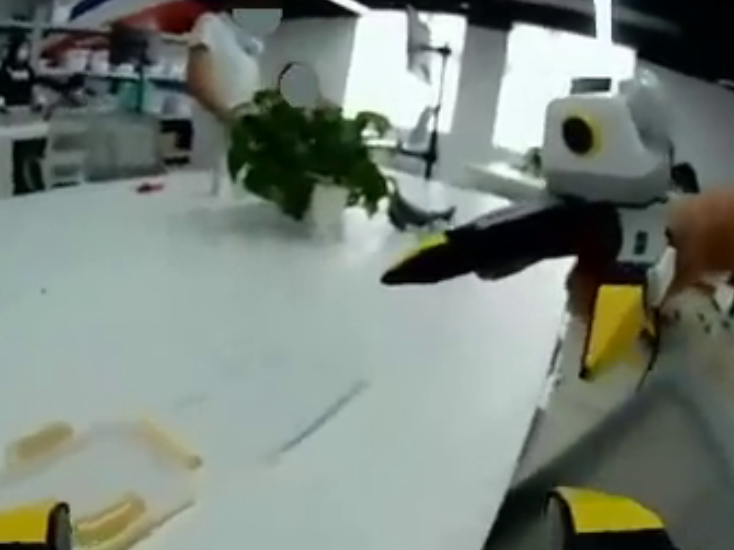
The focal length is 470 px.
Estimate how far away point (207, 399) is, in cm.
42.0
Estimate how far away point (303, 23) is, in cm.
562.9
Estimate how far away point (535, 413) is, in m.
0.463
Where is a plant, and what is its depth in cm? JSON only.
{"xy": [290, 150], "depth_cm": 85.4}
